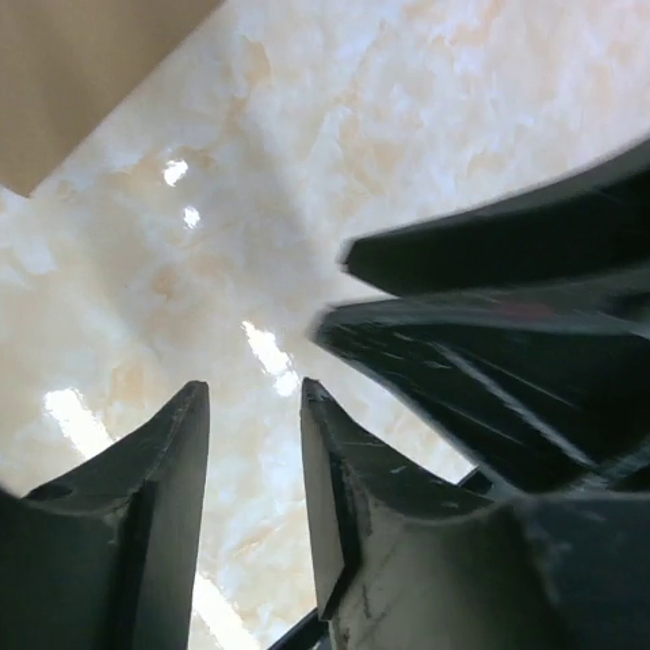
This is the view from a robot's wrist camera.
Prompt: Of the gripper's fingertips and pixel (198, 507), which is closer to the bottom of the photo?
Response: Pixel (198, 507) is nearer the bottom of the photo than the gripper's fingertips.

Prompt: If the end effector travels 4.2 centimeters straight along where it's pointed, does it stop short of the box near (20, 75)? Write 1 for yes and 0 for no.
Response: 1

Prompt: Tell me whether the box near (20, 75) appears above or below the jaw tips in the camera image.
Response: The box near (20, 75) appears above the jaw tips in the camera image.

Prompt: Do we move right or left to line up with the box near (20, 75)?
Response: Left for the box near (20, 75).

